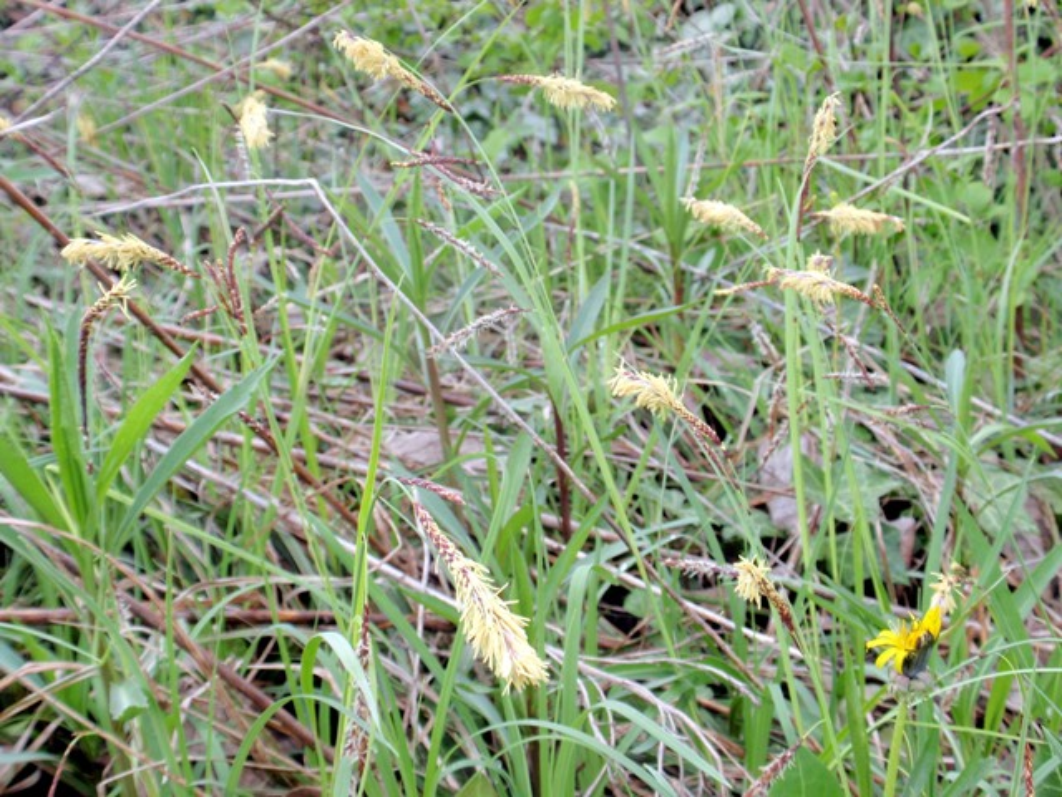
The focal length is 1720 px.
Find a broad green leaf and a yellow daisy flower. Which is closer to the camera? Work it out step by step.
Broad green leaf: pixel (67, 430), depth: about 51.7 cm
Yellow daisy flower: pixel (908, 643), depth: about 45.2 cm
Comparison: 45.2 < 51.7
Closer: yellow daisy flower
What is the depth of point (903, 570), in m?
0.695
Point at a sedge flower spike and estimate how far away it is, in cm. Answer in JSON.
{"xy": [487, 615], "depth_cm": 37.5}
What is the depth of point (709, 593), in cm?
67.7
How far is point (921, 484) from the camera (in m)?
0.723
